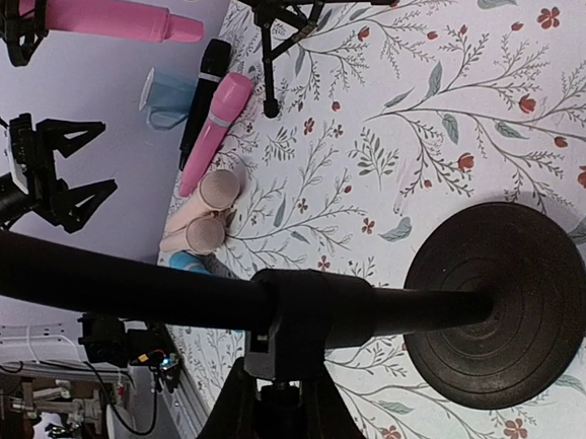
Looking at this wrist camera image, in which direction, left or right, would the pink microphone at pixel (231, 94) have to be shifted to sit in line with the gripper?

Right.

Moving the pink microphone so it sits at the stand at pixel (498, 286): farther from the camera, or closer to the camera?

Closer.

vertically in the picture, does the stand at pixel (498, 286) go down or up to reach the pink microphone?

Up.

